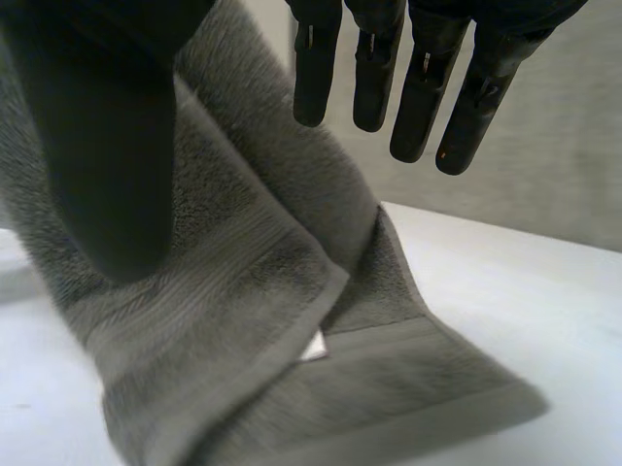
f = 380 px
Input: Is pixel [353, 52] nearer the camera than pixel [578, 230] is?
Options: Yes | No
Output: No
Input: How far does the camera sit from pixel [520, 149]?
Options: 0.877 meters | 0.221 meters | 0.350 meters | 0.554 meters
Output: 0.554 meters
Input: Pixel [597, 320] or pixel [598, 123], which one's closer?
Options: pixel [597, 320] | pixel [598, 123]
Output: pixel [597, 320]
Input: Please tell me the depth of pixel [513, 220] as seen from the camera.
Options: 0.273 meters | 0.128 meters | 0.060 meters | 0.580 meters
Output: 0.580 meters
